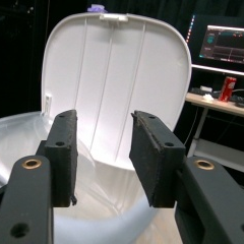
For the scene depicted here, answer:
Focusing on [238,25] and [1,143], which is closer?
[1,143]

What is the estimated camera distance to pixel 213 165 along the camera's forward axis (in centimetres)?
7.6

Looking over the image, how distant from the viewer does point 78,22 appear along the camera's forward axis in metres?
0.238

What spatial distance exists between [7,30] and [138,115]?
1403 millimetres

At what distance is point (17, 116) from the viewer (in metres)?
0.246

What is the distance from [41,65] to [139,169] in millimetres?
1458

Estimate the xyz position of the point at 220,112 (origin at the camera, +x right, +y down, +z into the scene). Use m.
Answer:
(0.707, -0.071, 1.748)

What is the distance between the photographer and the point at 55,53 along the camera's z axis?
0.845 ft

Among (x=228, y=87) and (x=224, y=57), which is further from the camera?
(x=224, y=57)

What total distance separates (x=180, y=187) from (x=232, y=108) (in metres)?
1.365

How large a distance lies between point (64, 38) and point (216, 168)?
229 mm

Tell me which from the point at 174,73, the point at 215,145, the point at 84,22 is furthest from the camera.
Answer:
the point at 215,145

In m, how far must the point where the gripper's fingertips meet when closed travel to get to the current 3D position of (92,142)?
0.147

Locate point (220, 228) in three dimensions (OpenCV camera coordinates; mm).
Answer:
(21, 23, 52)

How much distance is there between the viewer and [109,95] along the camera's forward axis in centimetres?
24.0

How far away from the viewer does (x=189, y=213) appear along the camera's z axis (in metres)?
0.073

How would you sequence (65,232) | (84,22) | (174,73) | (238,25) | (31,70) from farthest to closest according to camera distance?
(238,25), (31,70), (84,22), (174,73), (65,232)

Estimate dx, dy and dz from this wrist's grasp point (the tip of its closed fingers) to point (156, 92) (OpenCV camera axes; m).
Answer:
(0.041, -0.034, 0.106)

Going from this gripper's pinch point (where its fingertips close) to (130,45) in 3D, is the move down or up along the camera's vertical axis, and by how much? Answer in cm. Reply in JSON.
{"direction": "up", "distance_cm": 8.2}

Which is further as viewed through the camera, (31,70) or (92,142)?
(31,70)

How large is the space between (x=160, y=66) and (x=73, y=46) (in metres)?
0.102

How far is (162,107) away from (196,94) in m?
1.415

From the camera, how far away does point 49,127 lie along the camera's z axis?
0.886ft

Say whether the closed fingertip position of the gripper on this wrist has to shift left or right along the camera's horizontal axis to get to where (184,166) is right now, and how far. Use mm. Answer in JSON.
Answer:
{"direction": "right", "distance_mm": 29}

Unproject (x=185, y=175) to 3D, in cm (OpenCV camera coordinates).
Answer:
(2.0, 1.7, 7.4)

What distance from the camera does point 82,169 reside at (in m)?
0.253

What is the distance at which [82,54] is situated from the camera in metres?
0.245
